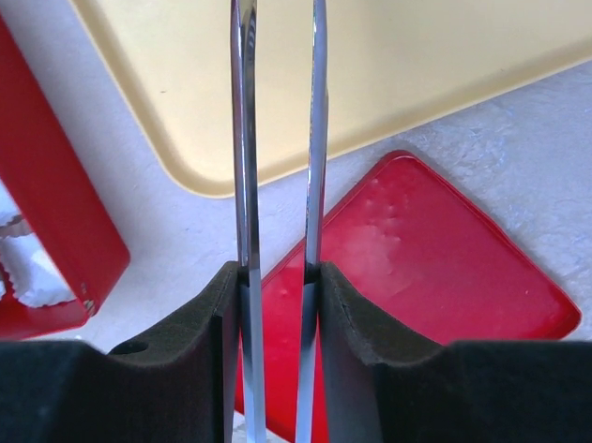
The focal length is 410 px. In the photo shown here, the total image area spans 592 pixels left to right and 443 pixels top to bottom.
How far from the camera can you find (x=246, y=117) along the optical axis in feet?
0.375

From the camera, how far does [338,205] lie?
0.870 feet

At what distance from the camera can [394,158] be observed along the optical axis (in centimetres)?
25.0

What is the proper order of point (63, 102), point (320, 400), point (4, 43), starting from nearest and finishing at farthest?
point (4, 43), point (63, 102), point (320, 400)

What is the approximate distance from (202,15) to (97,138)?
0.321 ft

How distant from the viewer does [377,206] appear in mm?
267

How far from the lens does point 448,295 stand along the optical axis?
0.977 feet

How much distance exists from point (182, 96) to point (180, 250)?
0.105 metres

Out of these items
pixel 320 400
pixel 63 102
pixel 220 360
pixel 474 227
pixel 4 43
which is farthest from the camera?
pixel 320 400

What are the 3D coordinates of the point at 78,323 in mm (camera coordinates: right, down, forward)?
(-127, 60, 232)

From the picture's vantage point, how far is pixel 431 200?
0.266 m

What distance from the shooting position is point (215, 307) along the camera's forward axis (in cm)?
9.7

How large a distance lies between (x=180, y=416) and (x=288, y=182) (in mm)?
210

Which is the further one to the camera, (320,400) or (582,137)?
(320,400)

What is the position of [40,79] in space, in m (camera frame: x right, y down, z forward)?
(-0.148, -0.082, 0.230)

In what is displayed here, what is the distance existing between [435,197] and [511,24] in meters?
0.103

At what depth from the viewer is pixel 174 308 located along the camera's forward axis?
303 millimetres

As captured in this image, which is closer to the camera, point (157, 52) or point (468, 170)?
point (157, 52)

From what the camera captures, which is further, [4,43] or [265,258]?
[265,258]

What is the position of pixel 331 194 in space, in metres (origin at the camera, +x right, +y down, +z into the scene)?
(0.023, -0.017, 0.265)

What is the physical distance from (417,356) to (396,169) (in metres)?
0.199

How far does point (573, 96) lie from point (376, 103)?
114 mm

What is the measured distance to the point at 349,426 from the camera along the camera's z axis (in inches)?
2.89
